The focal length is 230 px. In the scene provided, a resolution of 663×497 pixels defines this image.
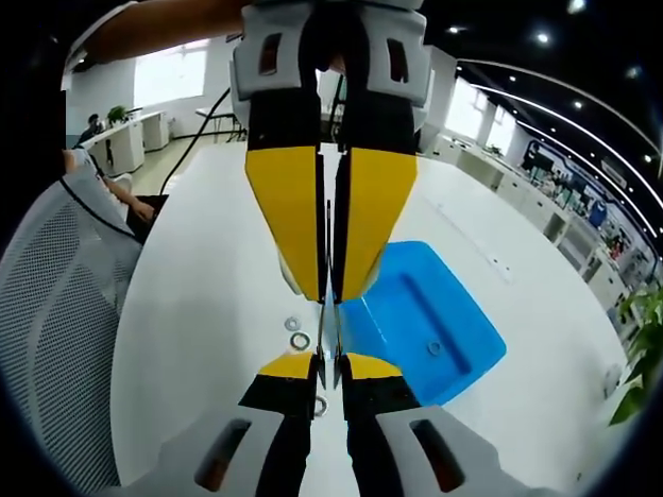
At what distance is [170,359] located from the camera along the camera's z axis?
0.480 feet

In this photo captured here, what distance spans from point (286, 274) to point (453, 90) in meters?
5.22

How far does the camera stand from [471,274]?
31.7cm

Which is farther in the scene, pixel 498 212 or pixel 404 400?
pixel 498 212

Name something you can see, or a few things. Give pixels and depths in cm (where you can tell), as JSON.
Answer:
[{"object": "thin tweezers", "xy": [321, 331]}, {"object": "single washer", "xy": [434, 347], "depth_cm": 20.4}]

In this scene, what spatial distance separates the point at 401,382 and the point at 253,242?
26.1 cm

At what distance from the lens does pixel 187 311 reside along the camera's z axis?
7.48 inches

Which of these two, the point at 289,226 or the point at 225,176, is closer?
the point at 289,226

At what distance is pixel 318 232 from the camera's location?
67 mm

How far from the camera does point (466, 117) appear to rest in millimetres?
3839

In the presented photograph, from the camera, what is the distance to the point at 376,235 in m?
0.07

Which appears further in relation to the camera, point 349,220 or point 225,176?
point 225,176

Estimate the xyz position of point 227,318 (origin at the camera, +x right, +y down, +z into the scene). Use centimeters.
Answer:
(-10.2, 6.8, 19.7)

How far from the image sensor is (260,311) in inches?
8.34

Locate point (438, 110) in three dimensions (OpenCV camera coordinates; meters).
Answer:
(2.158, -2.813, 3.578)

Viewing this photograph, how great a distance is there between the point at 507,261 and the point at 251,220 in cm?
50.3

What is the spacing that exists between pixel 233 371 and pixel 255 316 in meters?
0.06

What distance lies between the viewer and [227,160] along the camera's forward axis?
53.1cm
